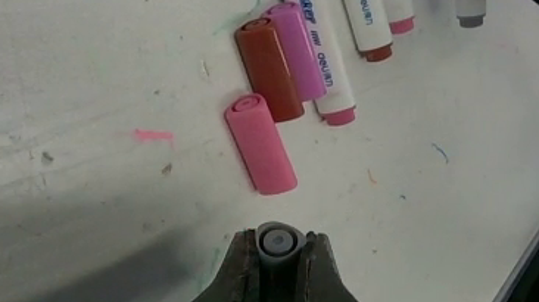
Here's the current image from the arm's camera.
dist the pink cap at (x=261, y=145) to the lilac cap at (x=296, y=41)? Use millimetres.
They're about 33 millimetres apart.
To pick up the pink cap at (x=261, y=145), how wide is it across? Use millimetres.
Around 12 millimetres, I'd say.
Need the pink cap at (x=261, y=145)'s length. Use millimetres.
My estimate is 32 millimetres.
camera to the short pen cap at (x=277, y=242) distance pls
Use millimetres.
I'd say 129 millimetres.
Give me the depth of the maroon cap at (x=270, y=71). Use millimetres.
Looks like 168 millimetres.
